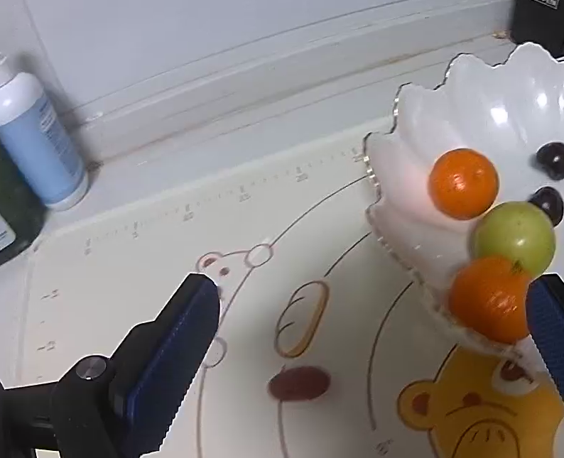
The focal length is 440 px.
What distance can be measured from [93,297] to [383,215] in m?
0.23

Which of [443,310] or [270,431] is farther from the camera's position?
[270,431]

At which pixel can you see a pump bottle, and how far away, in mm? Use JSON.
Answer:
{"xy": [33, 133], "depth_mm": 338}

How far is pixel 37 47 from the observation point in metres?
0.35

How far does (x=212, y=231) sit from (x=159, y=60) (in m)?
0.19

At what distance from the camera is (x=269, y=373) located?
0.25 m

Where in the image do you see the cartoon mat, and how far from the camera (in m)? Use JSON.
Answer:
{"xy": [107, 304], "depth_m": 0.315}

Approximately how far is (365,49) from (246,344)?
1.077ft

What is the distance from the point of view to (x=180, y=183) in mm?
386

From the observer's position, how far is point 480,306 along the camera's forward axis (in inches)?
7.43

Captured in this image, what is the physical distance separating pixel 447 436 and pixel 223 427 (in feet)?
0.40

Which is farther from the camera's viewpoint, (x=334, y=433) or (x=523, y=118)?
(x=523, y=118)

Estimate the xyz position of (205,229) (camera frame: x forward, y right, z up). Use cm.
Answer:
(34.3, -6.1, -0.1)

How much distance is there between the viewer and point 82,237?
1.218ft

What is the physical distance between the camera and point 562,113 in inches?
11.40

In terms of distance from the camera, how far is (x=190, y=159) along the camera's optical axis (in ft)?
1.34

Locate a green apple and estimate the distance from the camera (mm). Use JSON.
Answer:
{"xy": [515, 238], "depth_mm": 211}

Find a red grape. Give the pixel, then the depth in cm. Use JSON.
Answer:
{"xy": [298, 383], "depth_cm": 24.3}

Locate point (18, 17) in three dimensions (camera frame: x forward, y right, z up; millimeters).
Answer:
(326, -264, 181)

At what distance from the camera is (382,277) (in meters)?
0.28

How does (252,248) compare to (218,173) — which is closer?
(252,248)
